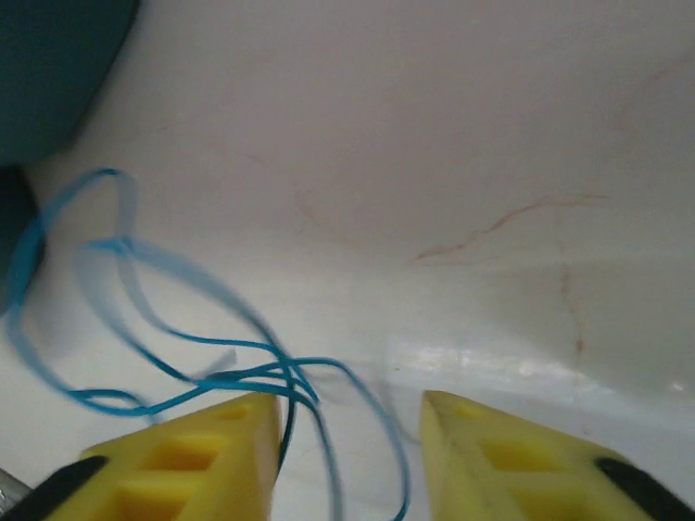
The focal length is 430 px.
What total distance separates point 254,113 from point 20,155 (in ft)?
0.360

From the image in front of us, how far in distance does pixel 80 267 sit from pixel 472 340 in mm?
206

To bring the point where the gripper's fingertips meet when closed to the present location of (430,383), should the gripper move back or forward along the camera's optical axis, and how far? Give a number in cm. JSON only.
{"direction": "forward", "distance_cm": 3.1}

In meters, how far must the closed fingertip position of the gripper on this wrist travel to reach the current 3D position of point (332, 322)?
0.047

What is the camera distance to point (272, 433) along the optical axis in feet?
0.287

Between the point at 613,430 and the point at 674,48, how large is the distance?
0.269 ft

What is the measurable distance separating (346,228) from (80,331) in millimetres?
203

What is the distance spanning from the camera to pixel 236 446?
0.068 metres

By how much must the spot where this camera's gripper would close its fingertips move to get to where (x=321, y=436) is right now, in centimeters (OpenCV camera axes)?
(-1.0, 3.2, 6.3)

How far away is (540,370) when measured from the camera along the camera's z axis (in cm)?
10.6

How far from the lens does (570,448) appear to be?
67 mm

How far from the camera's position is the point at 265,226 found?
0.142m

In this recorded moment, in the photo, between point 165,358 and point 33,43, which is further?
point 165,358

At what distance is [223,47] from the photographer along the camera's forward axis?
0.428 feet

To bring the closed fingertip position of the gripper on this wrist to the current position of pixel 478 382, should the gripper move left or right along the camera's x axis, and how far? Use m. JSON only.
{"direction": "right", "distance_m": 0.035}

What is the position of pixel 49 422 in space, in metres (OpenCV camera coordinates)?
(-0.228, 0.125, 0.326)

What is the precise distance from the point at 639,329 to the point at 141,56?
6.81 inches

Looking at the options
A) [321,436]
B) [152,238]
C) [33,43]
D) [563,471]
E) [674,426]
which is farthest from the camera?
[152,238]

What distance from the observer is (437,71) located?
99 mm

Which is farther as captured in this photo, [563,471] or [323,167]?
[323,167]

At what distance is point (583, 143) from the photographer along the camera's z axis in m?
0.087

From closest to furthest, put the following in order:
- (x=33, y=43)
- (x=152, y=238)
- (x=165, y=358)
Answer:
(x=33, y=43) < (x=152, y=238) < (x=165, y=358)

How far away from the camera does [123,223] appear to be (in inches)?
7.46

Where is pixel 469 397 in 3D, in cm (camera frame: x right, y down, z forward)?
(3.5, 3.8, 11.9)

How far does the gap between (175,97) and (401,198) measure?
0.092 m

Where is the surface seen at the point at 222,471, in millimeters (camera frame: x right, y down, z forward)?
(-18, 31, 62)
